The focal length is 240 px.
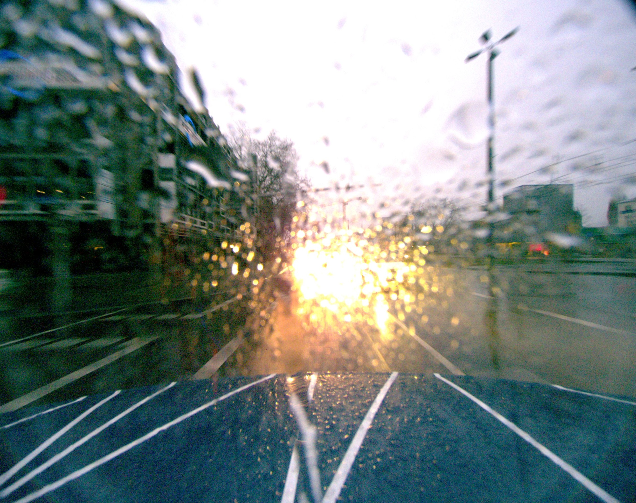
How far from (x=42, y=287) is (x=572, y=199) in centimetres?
7221

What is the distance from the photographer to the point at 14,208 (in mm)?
16028

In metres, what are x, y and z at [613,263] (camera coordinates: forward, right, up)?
(19.91, 24.60, -1.04)

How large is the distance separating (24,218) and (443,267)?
29.3m

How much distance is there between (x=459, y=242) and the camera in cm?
6572

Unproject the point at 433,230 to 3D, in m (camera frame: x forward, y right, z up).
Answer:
(41.87, 20.30, 3.75)

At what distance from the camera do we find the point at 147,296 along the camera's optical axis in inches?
394

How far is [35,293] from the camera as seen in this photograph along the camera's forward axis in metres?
10.6

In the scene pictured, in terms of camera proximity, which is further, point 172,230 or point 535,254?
point 535,254

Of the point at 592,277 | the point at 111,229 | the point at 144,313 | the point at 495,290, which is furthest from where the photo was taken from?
the point at 111,229

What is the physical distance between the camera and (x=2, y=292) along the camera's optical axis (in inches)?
362

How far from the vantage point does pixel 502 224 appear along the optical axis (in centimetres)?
5070

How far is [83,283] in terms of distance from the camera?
13.8 meters

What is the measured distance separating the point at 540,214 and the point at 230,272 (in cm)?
5704

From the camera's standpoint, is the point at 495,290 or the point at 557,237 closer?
the point at 495,290

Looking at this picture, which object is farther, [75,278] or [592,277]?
[75,278]

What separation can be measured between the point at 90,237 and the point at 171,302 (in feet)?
57.1

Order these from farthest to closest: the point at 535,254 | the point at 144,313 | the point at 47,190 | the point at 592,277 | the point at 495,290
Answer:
the point at 535,254 > the point at 47,190 > the point at 495,290 > the point at 592,277 > the point at 144,313

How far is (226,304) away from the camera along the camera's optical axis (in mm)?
8426

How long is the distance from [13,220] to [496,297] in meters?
31.4

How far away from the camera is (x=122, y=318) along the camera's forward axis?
6.74 metres

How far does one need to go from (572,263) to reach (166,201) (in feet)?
109

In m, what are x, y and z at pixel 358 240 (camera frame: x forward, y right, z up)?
(50.82, 8.53, 2.44)
